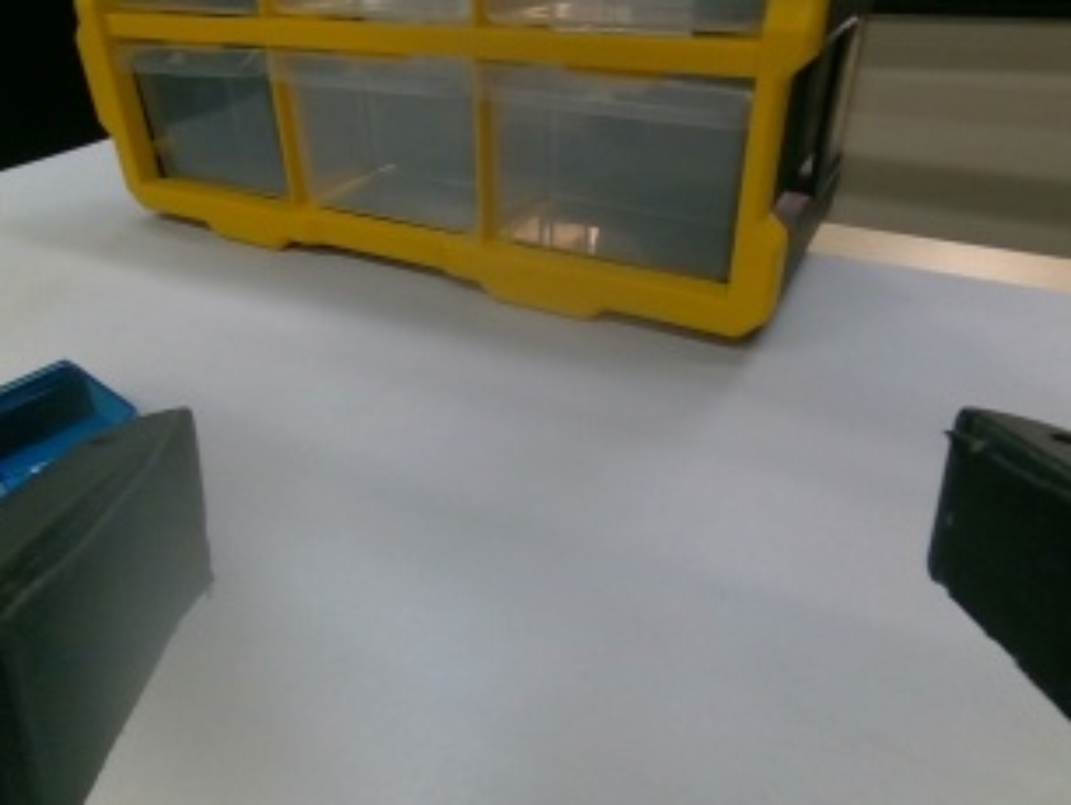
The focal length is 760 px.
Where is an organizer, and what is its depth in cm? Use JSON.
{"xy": [547, 131], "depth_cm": 32.8}
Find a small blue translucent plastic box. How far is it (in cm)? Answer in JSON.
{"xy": [1, 432], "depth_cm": 26.7}
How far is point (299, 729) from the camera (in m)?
0.181
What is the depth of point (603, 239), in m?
0.339
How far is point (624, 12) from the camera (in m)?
0.285
